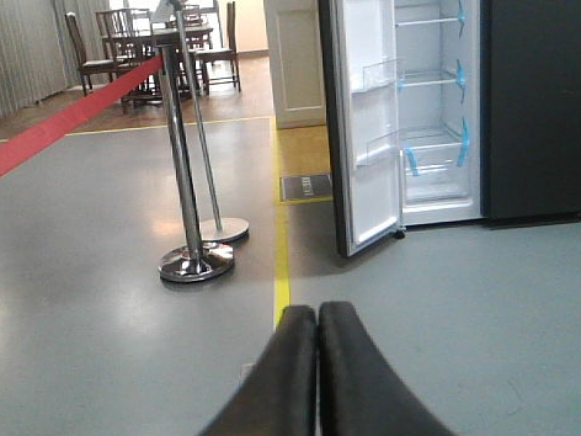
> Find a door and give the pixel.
[361, 97]
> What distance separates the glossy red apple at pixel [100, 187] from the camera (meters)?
can't see any glossy red apple
